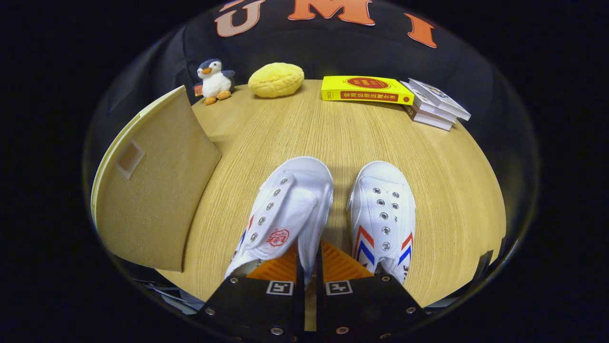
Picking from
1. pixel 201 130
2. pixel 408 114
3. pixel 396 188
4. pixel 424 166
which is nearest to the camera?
pixel 396 188

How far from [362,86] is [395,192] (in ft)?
1.189

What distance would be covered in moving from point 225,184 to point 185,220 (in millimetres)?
97

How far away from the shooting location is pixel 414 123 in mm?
327

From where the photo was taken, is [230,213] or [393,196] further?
[230,213]

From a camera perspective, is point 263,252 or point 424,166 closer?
point 263,252

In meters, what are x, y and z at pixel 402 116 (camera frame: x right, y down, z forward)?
(0.253, -0.192, 0.342)

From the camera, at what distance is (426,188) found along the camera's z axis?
0.214 m

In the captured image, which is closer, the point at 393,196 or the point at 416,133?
the point at 393,196

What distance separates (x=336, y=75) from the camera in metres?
0.519

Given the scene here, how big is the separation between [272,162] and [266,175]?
3.0 centimetres

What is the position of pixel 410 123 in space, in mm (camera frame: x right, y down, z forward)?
(263, -162, 324)

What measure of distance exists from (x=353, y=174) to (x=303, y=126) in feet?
0.536

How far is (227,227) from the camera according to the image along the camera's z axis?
0.187 metres

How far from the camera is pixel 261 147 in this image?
28.1 cm

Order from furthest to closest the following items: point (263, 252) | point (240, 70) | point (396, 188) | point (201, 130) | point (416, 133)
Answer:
point (240, 70) > point (416, 133) > point (201, 130) > point (396, 188) > point (263, 252)

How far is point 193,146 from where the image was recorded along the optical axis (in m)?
0.181

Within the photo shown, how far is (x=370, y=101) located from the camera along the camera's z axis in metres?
0.381

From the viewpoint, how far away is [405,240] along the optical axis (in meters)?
0.122

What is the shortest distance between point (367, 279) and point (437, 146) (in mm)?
383

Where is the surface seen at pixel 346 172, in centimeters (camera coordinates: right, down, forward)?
(5.7, -0.9, 24.1)

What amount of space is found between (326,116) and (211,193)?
0.298m

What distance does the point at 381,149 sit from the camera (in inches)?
10.57
